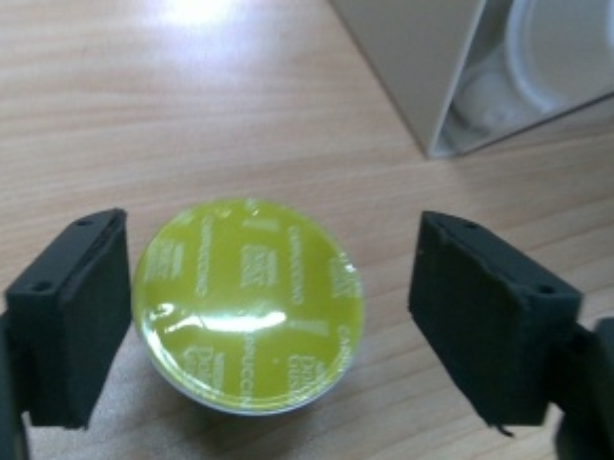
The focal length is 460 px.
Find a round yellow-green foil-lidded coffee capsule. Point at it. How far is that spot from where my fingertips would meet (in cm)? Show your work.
Where the fingertips would meet: pixel (263, 229), depth: about 10.8 cm
Round yellow-green foil-lidded coffee capsule: pixel (250, 302), depth: about 10.2 cm
Ahead = object depth - fingertip depth = 10.2 - 10.8 = -0.6 cm
Right of the fingertips: about -0.3 cm
Down from the fingertips: about 1.7 cm
Total distance = sqrt(ahead^2 + right^2 + down^2) = sqrt((-0.6)^2 + (-0.3)^2 + 1.7^2) = 1.8 cm
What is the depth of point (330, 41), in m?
0.21
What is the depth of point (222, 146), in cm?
17.5
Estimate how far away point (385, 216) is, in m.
0.16
